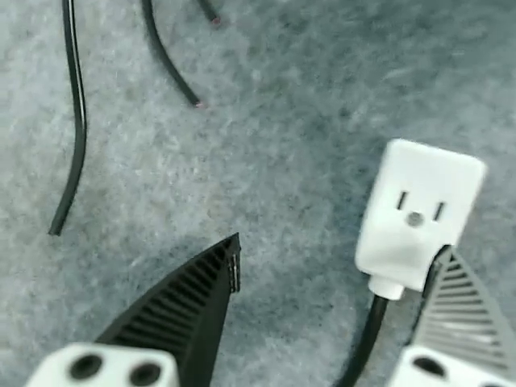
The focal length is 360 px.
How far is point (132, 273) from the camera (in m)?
0.169
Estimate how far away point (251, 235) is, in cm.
15.5
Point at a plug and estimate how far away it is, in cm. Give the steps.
Position in the image: (427, 185)
Edges: (390, 299), (439, 148)
Size in the image = √((439 − 390)² + (299 − 148)²) = 159 px
Actual size ≈ 5.7 cm
Depth = focal length × actual size ÷ size in the image = 360 × 5.7 ÷ 159 = 12.9 cm
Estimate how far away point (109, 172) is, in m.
0.169
